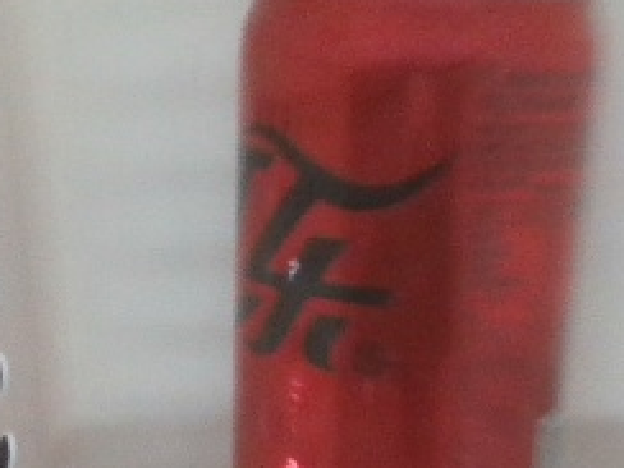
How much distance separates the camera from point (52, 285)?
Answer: Around 9.4 in.
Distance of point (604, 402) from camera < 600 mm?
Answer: Yep.
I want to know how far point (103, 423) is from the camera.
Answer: Around 9.7 in.
